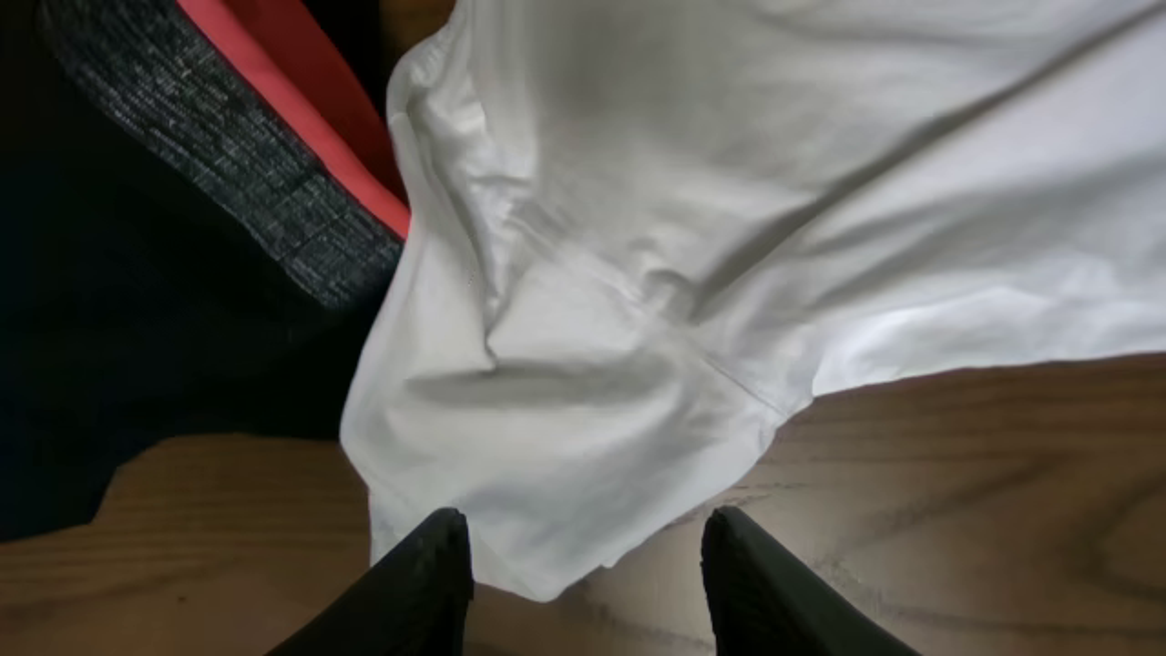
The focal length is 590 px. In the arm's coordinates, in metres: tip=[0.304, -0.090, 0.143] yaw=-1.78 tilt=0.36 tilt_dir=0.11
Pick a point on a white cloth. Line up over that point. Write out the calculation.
White cloth: at (771, 201)
Going straight down, the gripper lands at: (626, 378)
Offset right in the picture ≈ 0.052 m
Offset up in the picture ≈ 0.067 m
Picture right, in the arm's axes = (cos(yaw), sin(yaw)) = (cos(-1.78), sin(-1.78)) = (-0.208, -0.978)
Picture up, in the arm's axes = (-sin(yaw), cos(yaw)) = (0.978, -0.208)
Move = offset right × picture right + offset up × picture up = 0.052 × (-0.208, -0.978) + 0.067 × (0.978, -0.208) = (0.055, -0.065) m
Goal = tip + move = (0.304, -0.090) + (0.055, -0.065) = (0.359, -0.155) m
Distance to move = √(0.055² + (-0.065)²) = 0.085 m
Lined up already (within 0.02 m)? 0.085 ≥ 0.02, so no
